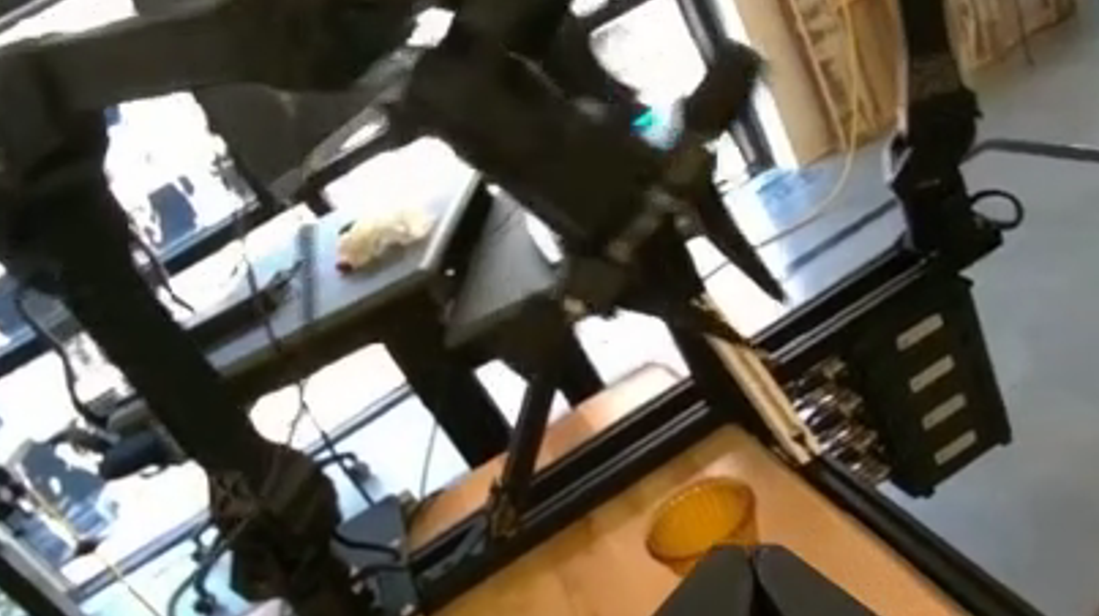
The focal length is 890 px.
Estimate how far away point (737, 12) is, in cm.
335.2
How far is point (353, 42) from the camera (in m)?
0.418
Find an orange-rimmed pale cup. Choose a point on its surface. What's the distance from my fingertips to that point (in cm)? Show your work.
Where the fingertips would meet: pixel (741, 583), depth ≈ 11.0 cm
Orange-rimmed pale cup: pixel (702, 519), depth ≈ 51.5 cm
Forward = object depth − fingertip depth = 51.5 − 11.0 = 40.5 cm
Right of the fingertips ≈ 1.4 cm
Down from the fingertips ≈ 3.4 cm
Total distance = √(forward² + right² + down²) = √(40.5² + 1.4² + 3.4²) = 40.7 cm
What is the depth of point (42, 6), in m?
2.714
